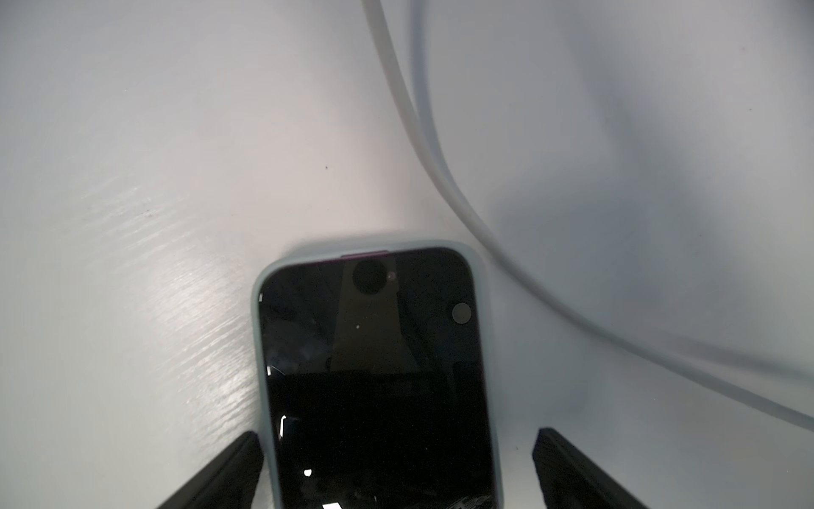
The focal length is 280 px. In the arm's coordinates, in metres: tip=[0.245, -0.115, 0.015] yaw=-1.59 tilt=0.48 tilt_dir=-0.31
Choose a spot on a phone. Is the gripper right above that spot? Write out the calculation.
Phone: pixel (377, 433)
Going straight down, the gripper lands at: (398, 433)
Offset right in the image ≈ -0.008 m
Offset up in the image ≈ 0.003 m
Image right, in the arm's axes = (cos(yaw), sin(yaw)) = (cos(-1.59), sin(-1.59)) = (-0.019, -1.000)
Image up, in the arm's axes = (-sin(yaw), cos(yaw)) = (1.000, -0.019)
Move = offset right · image right + offset up · image up = -0.008 · (-0.019, -1.000) + 0.003 · (1.000, -0.019) = (0.003, 0.008) m
Target = tip + move = (0.245, -0.115) + (0.003, 0.008) = (0.248, -0.107) m
Length of the move = √(0.003² + 0.008²) = 0.009 m
Lined up (within 0.02 m)? 0.009 < 0.02, so yes
